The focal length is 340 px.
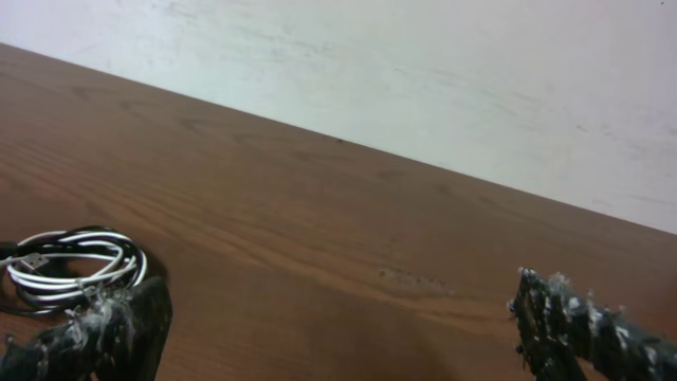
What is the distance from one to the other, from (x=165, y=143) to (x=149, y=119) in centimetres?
8.4

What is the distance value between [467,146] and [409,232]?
0.240 metres

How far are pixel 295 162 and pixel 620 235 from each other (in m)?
0.523

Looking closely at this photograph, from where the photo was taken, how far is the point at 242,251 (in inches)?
13.28

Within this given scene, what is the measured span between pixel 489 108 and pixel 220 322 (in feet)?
1.622

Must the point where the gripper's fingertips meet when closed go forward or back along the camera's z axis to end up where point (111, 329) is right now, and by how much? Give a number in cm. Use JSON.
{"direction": "back", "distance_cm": 2.5}

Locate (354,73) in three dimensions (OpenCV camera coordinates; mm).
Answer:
(32, -189, 561)

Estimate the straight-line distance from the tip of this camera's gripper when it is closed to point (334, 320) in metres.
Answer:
0.212

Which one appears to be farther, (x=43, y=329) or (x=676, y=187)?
(x=676, y=187)

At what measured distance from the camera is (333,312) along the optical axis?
0.299 m

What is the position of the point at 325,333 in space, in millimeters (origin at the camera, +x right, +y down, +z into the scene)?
(-8, 118, 279)

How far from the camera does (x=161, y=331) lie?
0.090m

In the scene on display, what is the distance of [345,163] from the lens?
54.3 cm

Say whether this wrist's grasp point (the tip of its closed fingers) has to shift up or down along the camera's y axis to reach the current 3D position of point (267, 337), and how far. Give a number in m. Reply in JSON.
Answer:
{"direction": "down", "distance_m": 0.080}

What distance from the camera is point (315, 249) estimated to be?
0.363 metres

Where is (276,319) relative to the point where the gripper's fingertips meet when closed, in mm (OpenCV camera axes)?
(-48, 72, 186)

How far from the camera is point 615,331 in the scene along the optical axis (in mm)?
67

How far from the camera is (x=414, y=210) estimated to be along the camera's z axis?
1.539ft

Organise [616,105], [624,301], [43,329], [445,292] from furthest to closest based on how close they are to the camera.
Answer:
[616,105]
[624,301]
[445,292]
[43,329]

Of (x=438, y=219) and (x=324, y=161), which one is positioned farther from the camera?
(x=324, y=161)

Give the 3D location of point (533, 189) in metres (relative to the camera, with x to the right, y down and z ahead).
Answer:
(0.345, 0.002, 0.594)

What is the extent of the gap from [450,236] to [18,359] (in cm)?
42.9

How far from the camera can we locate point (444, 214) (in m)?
0.479

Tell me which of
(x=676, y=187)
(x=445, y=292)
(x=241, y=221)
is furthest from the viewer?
(x=676, y=187)

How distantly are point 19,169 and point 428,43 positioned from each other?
545mm

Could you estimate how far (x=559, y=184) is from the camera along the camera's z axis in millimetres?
582

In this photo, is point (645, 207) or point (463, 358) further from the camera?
point (645, 207)
